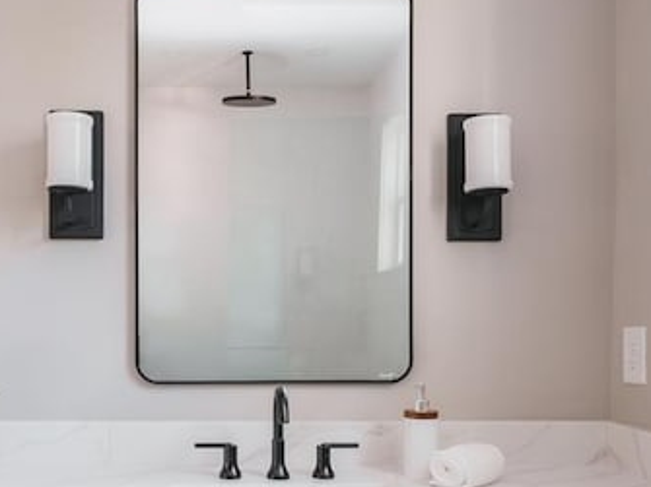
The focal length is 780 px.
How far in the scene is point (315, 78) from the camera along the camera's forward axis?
188cm

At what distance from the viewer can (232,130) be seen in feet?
6.04

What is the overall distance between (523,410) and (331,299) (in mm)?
532

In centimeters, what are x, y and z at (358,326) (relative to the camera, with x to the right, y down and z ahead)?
(8, 20, 186)

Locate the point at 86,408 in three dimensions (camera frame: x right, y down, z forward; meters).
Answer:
(-0.56, 0.39, 1.77)

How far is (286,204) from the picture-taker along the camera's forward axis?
1.84m

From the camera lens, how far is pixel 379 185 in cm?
188

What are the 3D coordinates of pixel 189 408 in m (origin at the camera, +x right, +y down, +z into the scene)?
(-0.32, 0.39, 1.80)

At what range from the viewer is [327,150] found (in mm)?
1870

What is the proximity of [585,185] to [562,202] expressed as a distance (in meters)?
0.07

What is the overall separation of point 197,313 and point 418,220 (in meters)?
0.57

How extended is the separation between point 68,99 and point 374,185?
2.46 feet

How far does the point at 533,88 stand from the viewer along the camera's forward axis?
1.96 metres

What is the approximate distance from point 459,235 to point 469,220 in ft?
0.14

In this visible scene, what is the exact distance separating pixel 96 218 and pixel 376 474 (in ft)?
2.85

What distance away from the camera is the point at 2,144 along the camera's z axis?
1789 mm

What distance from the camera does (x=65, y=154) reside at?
5.51ft

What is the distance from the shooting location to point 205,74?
1.85 metres
